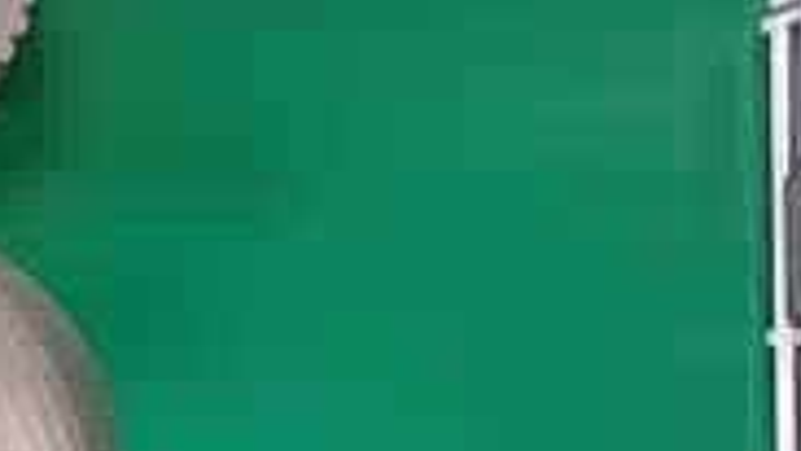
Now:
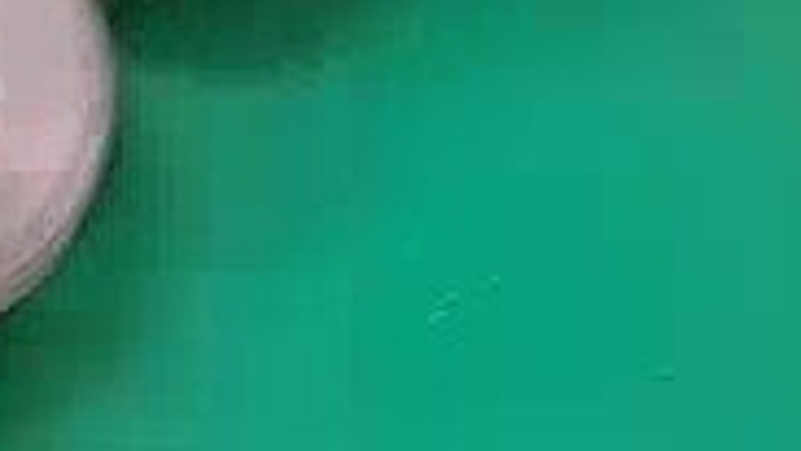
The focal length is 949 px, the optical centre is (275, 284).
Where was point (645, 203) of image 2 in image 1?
[263, 337]
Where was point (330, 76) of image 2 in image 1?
[3, 231]
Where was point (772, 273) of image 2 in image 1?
[365, 394]
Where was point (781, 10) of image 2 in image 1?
[392, 185]
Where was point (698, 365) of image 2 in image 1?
out of view
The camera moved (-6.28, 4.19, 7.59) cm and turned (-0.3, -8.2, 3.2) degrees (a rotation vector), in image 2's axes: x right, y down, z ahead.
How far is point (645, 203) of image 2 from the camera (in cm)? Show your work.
Match in image 1: (263, 337)
Lens distortion: small
Corrected for the turn = (263, 337) rotated by (0.3, 8.2, -3.2) degrees = (402, 329)
Shift in x = 402 - 645 = -243 px
Pixels from centre = 402 - 275 = 127 px
Depth = (focal length * move right - pixels from centre * move ahead) / shift = (949 * (-6.28) - 127 * 7.59) / (-243) = (-5959.72 - 963.93) / (-243) = -6923.65 / (-243) = 28.5 cm
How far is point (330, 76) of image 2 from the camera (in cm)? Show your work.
Match in image 1: (3, 231)
Lens distortion: small
Corrected for the turn = (3, 231) rotated by (0.3, 8.2, -3.2) degrees = (142, 239)
Shift in x = 142 - 330 = -188 px
Pixels from centre = 142 - 275 = -133 px
Depth = (focal length * move right - pixels from centre * move ahead) / shift = (949 * (-6.28) - (-133) * 7.59) / (-188) = (-5959.72 - (-1009.47)) / (-188) = -4950.25 / (-188) = 26.3 cm
